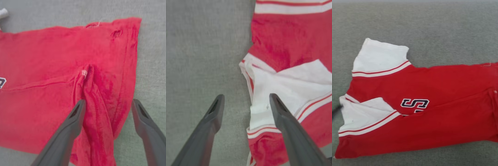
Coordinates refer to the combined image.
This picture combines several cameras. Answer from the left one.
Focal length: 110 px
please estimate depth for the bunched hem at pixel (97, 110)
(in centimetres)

approx. 13.6 centimetres

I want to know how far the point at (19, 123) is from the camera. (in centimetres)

approx. 19.3 centimetres

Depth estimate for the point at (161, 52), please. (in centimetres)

approx. 13.2 centimetres

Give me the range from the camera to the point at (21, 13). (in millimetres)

approx. 277 millimetres

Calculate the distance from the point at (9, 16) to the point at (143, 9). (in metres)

approx. 0.296 metres

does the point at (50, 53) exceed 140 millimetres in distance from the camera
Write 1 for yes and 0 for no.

1

